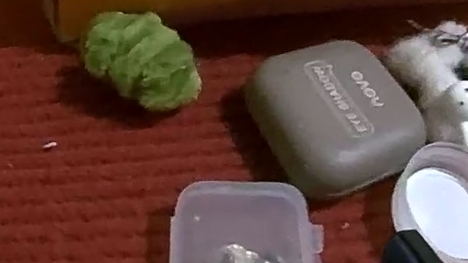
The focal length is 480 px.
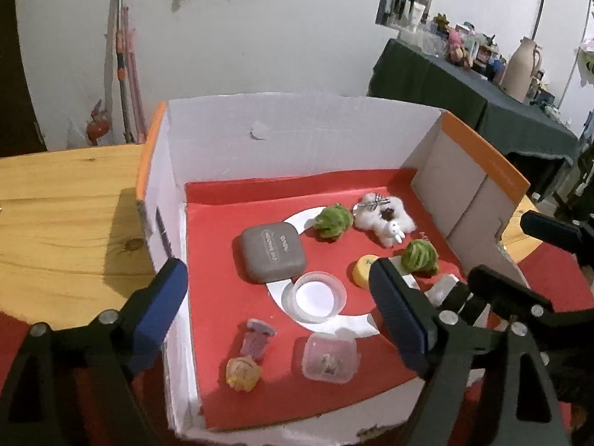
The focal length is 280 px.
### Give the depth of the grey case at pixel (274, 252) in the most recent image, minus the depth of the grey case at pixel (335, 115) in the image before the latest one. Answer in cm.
7.7 centimetres

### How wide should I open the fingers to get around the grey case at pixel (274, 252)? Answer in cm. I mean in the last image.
4.9 centimetres

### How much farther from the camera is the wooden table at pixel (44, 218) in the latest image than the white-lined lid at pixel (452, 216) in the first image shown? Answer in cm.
9.8 centimetres

